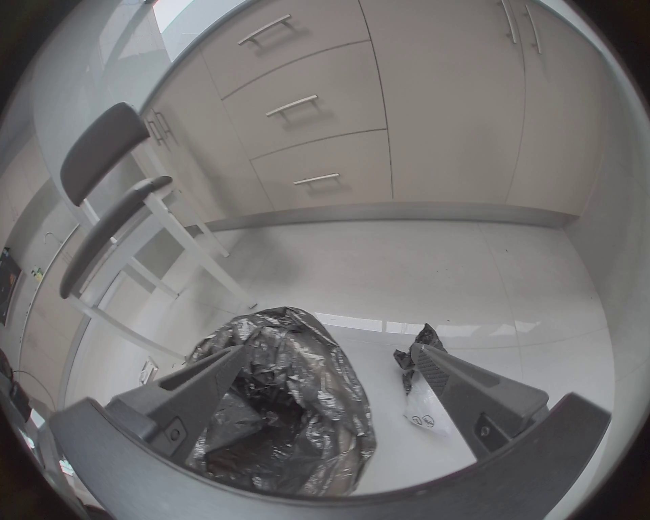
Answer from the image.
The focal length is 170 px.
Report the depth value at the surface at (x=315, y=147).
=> ~46 centimeters
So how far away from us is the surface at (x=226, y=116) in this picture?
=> ~41 centimeters
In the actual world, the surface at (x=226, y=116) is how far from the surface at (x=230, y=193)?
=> ~32 centimeters
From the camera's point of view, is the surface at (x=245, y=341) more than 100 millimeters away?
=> Yes
